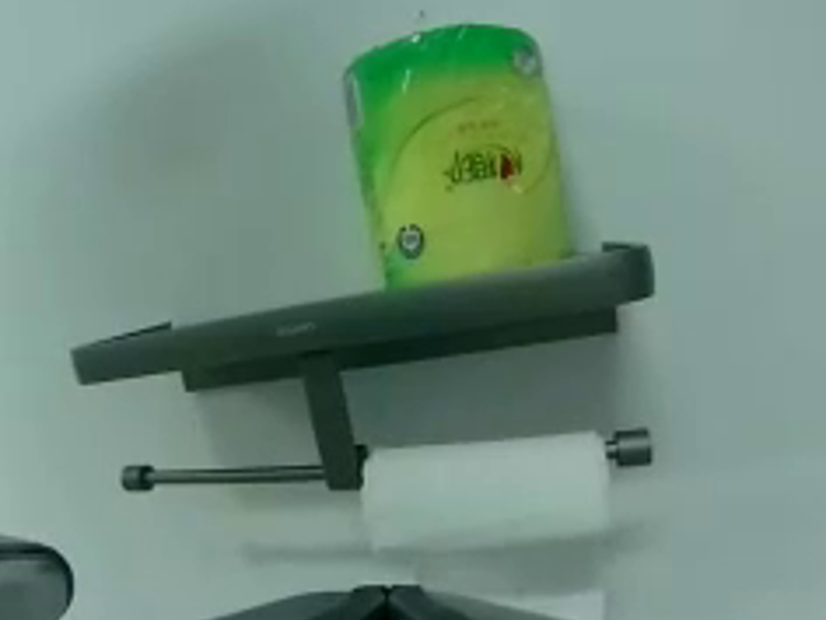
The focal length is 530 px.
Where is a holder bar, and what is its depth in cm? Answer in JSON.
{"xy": [236, 474], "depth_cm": 26.7}
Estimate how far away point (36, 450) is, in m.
0.415
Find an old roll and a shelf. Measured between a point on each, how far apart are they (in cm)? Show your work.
Old roll: at (488, 488), depth ≈ 21.5 cm
Shelf: at (376, 324), depth ≈ 21.1 cm
Offset in the image plane ≈ 8.4 cm
Depth offset = 21.5 − 21.1 = 0.4 cm
Straight-line distance = √(offset in the image plane² + depth offset²) = √(8.4² + 0.4²) = 8.4 cm
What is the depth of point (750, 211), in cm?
24.7
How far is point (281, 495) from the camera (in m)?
0.346
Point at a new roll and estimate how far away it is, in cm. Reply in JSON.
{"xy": [467, 159], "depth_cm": 20.1}
